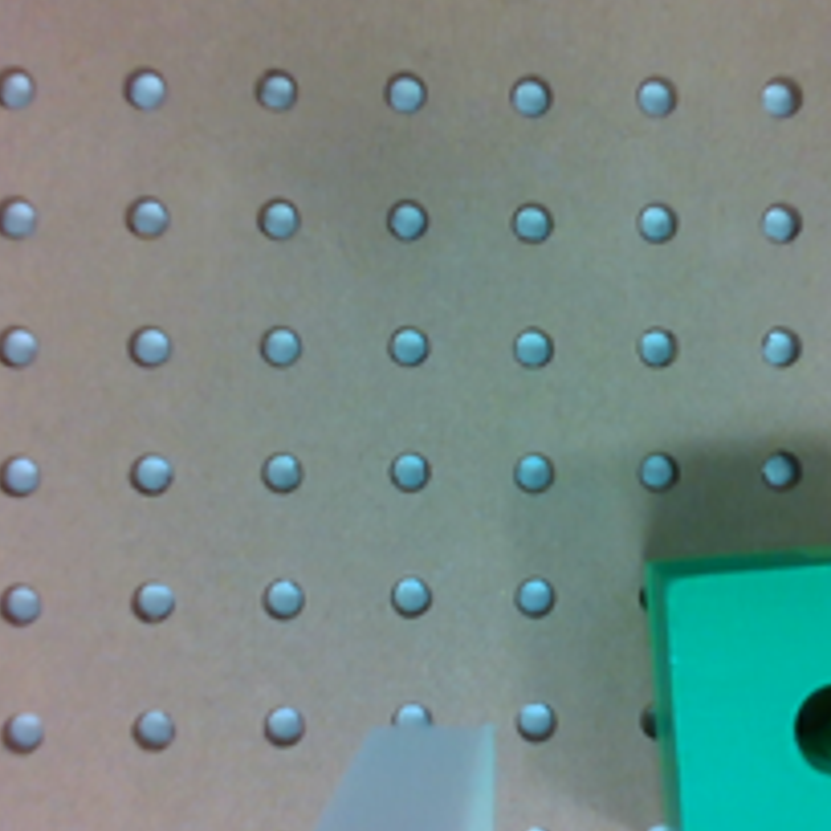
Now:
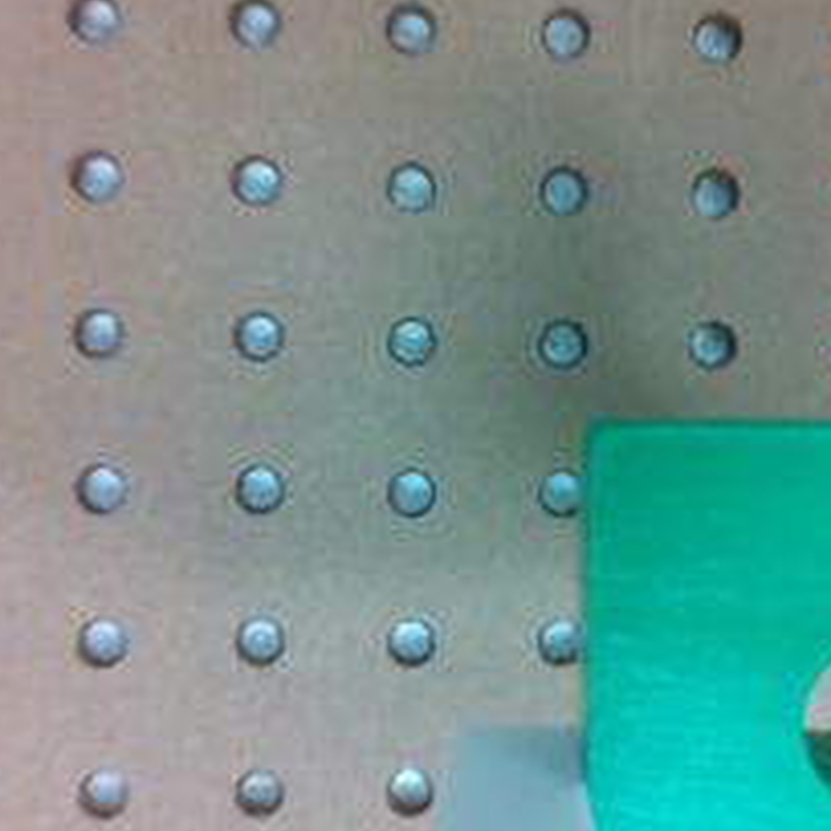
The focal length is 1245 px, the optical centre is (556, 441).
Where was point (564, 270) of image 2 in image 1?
[658, 413]
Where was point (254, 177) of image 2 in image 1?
[404, 342]
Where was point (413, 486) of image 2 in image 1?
[536, 592]
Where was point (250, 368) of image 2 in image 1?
[403, 499]
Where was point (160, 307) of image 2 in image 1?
[331, 451]
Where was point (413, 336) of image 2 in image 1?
[534, 468]
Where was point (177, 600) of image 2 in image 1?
[346, 690]
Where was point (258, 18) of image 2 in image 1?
[407, 213]
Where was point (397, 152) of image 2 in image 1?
[521, 320]
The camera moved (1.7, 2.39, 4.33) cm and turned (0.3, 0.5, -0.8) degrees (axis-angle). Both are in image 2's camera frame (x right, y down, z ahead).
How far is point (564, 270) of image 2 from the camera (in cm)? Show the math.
Same point in image 1: (658, 413)
Lens distortion: small
Corrected for the turn = (658, 413) rotated by (-0.3, -0.5, 0.8) degrees = (647, 421)
Disparity in y = 421 - 270 = 151 px
Pixels from centre = 421 - 441 = -20 px
Depth = (focal length × move down - pixels from centre × move ahead) / disparity = (1245 × 2.39 - (-20) × 4.33) / 151 = (2975.55 - (-86.6)) / 151 = 3062.15 / 151 = 20.3 cm
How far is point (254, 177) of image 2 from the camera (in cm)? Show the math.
Same point in image 1: (404, 342)
Lens distortion: small
Corrected for the turn = (404, 342) rotated by (-0.3, -0.5, 0.8) degrees = (394, 346)
Disparity in y = 346 - 177 = 169 px
Pixels from centre = 346 - 441 = -95 px
Depth = (focal length × move down - pixels from centre × move ahead) / disparity = (1245 × 2.39 - (-95) × 4.33) / 169 = (2975.55 - (-411.35)) / 169 = 3386.9 / 169 = 20.0 cm
